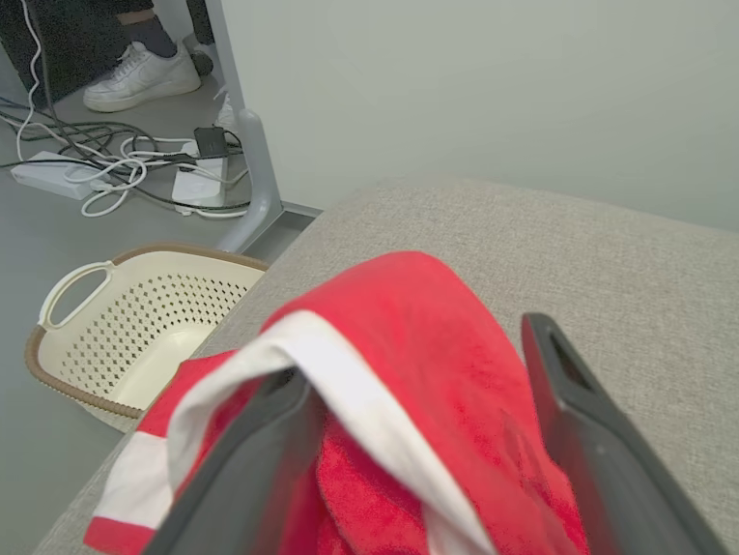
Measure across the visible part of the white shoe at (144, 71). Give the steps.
Actual size ≈ 26.6 cm
Endpoints: (88, 87), (190, 59)
Apparent size = √((190 - 88)² + (87 - 59)²) = 106 px
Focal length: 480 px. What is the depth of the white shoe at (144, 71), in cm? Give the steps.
Distance from the camera = focal length × actual size / apparent size = 480 × 26.6 / 106 = 120.5 cm
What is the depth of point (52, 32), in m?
1.108
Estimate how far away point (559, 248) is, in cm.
32.4
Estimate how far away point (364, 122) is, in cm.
68.5
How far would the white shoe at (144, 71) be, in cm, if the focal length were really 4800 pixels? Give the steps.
Distance from the camera = focal length × actual size / apparent size = 4800 × 26.6 / 106 = 1204.5 cm
